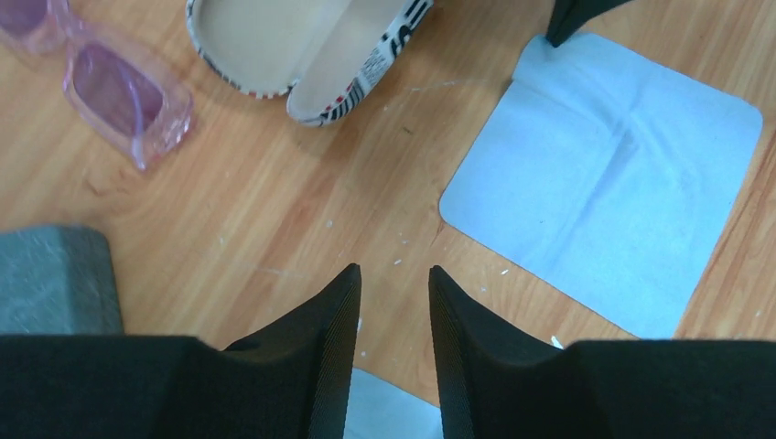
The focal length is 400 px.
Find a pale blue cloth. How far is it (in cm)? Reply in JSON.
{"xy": [597, 182], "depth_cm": 20.7}
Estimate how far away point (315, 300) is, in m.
0.106
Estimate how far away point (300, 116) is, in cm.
18.5
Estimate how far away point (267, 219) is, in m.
0.205
